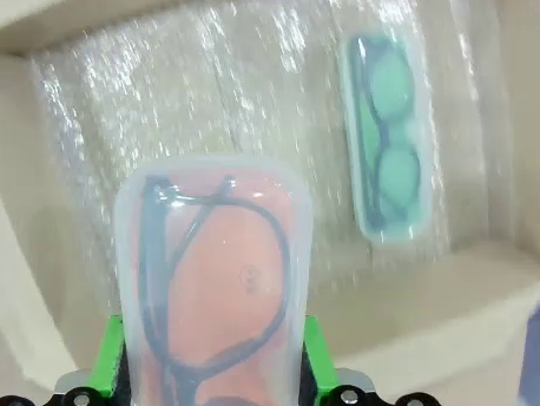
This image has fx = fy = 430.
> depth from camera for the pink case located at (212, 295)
0.124 m.
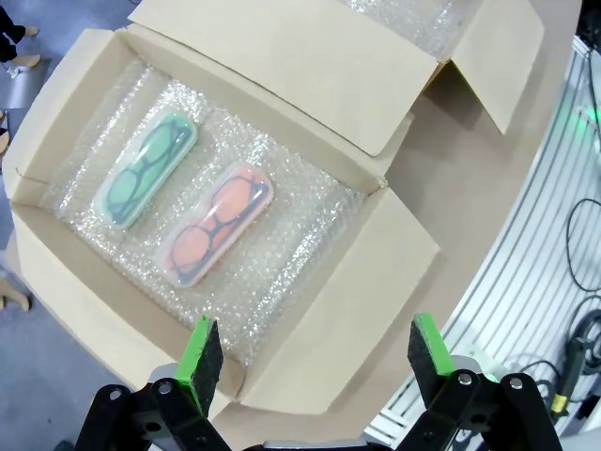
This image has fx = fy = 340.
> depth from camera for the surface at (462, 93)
0.412 m.
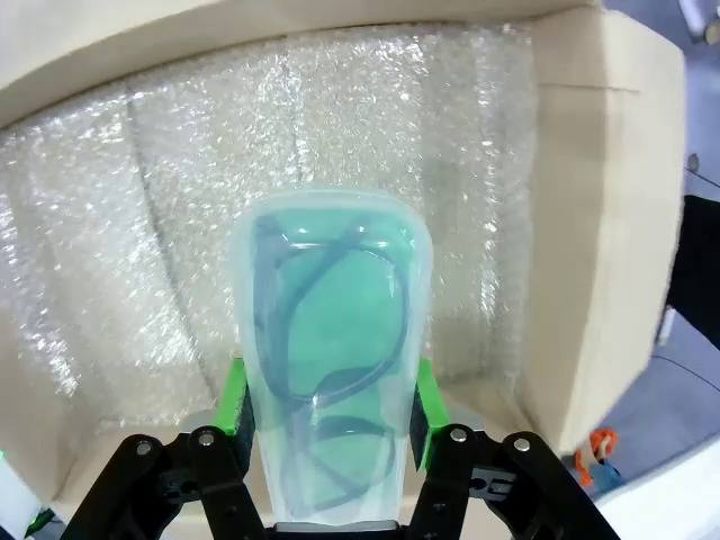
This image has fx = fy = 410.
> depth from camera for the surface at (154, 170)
0.212 m.
